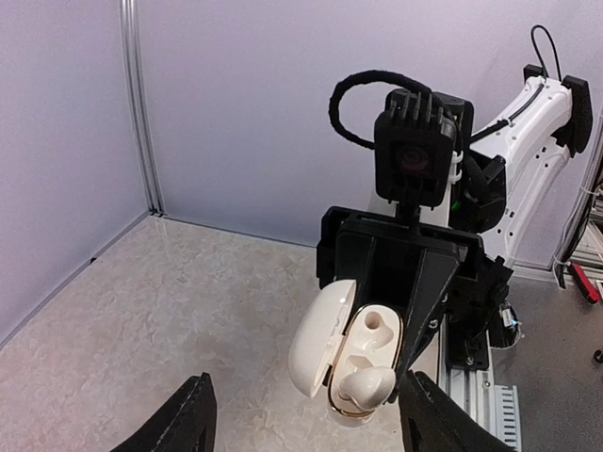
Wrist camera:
If you measured straight from pixel (163, 173) to pixel (188, 398) with a ruler, what would you get?
A) 834 millimetres B) 1868 millimetres C) 557 millimetres D) 1248 millimetres

A

I'm wondering how far pixel (143, 252) is from pixel (539, 298).
A) 78 millimetres B) 172 millimetres C) 377 millimetres D) 827 millimetres

D

What's the camera's distance to pixel (143, 252)?
A) 1364 millimetres B) 325 millimetres C) 159 millimetres D) 665 millimetres

D

Please tell me the depth of pixel (188, 398) as seen from the camera.
A) 147 millimetres B) 76 millimetres

B

What's the camera depth reading for pixel (554, 15)?
A) 40 millimetres B) 84 millimetres C) 378 millimetres D) 178 millimetres

C

Pixel (163, 173) and pixel (498, 332): which is further from the camera?
A) pixel (498, 332) B) pixel (163, 173)

B

distance camera pixel (32, 305)
A) 270 millimetres B) 143 millimetres C) 508 millimetres

C

